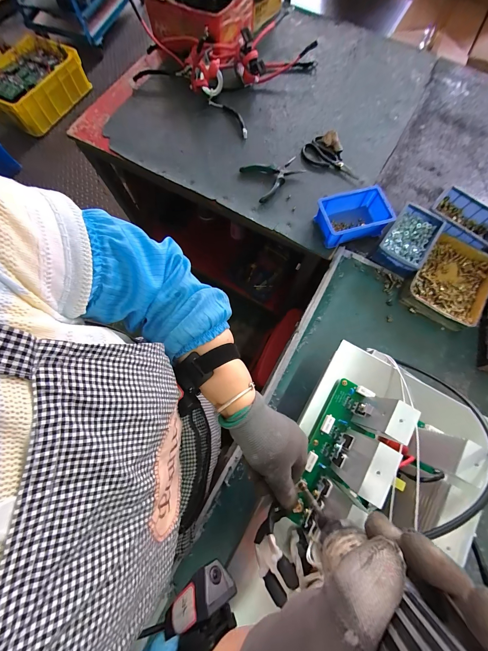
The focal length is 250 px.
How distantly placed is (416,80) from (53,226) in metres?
1.095

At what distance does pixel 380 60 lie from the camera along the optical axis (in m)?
0.775

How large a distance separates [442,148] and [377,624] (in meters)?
0.960

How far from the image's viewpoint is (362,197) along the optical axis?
583 millimetres

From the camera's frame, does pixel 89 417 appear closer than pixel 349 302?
Yes

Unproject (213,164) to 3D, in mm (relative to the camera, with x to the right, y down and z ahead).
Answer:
(-78, -412, 639)

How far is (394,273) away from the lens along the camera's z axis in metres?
0.555

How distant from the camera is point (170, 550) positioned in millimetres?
233

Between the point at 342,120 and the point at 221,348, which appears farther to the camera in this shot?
the point at 342,120

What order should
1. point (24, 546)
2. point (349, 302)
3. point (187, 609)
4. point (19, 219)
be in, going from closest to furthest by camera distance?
point (24, 546) < point (19, 219) < point (187, 609) < point (349, 302)

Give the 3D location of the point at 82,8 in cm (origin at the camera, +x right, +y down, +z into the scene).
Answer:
(-102.8, -202.1, 158.7)

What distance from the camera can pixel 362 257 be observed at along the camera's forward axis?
57.3 centimetres

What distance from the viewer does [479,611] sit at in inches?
4.21

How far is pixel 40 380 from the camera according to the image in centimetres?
14.6

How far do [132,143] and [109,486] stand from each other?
79.1 cm

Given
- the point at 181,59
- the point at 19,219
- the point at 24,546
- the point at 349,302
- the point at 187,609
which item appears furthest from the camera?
the point at 181,59

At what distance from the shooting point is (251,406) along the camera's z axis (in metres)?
0.277

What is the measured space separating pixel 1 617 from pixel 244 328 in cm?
119.8

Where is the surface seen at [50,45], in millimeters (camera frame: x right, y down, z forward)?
(-1161, -1678, 1492)

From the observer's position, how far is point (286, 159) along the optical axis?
639 mm

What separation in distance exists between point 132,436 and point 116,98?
3.167 feet

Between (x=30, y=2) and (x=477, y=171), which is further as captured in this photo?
(x=30, y=2)

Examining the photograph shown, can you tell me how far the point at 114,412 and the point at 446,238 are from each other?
0.707 m
